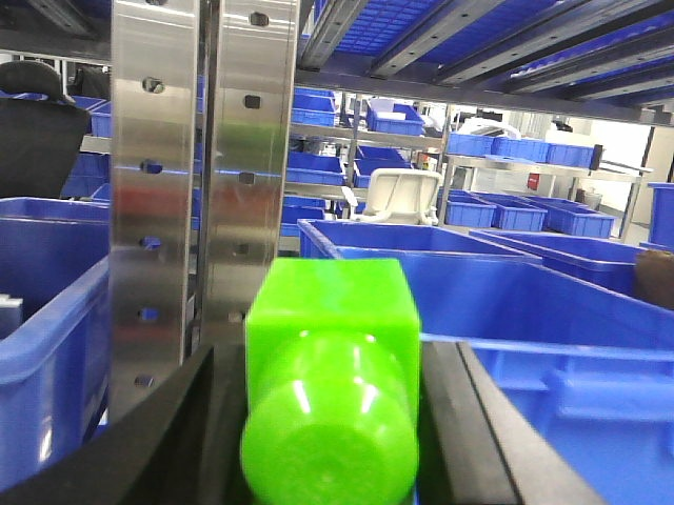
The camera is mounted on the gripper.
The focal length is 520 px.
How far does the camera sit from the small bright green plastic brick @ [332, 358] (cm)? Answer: approx. 9 centimetres
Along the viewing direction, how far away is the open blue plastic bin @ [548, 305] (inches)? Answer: approx. 28 inches
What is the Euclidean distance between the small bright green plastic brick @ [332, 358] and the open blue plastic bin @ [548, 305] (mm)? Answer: approx. 704 millimetres
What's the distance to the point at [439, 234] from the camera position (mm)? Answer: approx. 1118 millimetres
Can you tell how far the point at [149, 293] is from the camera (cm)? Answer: approx. 33 centimetres
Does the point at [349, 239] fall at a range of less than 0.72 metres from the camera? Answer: nope
